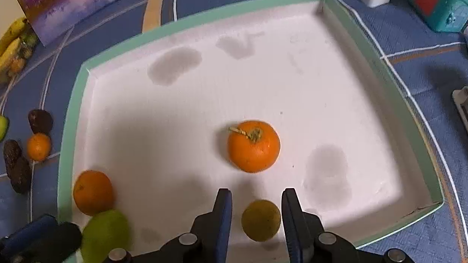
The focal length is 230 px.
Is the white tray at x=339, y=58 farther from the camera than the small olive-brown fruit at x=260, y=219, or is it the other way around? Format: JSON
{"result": "white tray"}

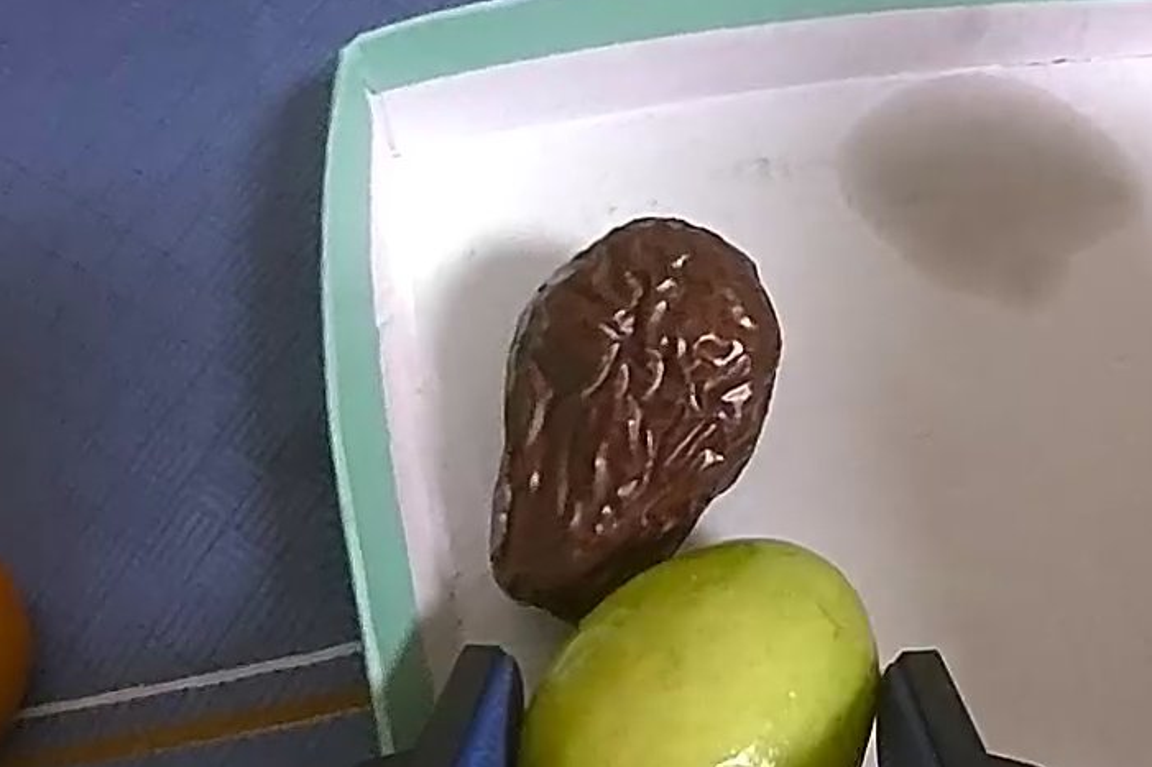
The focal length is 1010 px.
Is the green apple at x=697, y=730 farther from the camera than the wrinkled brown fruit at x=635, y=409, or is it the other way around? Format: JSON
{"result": "wrinkled brown fruit"}

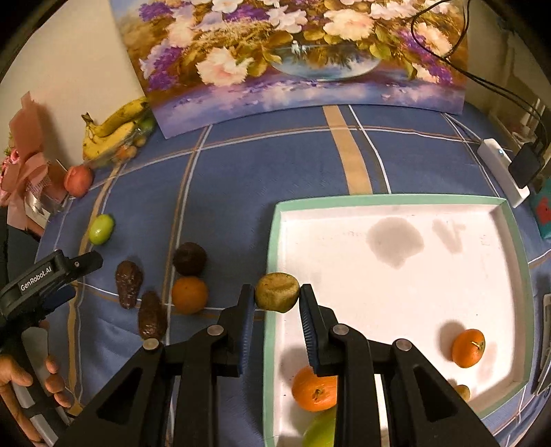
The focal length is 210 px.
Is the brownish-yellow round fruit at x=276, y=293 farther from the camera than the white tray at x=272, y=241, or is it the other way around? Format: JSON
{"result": "white tray"}

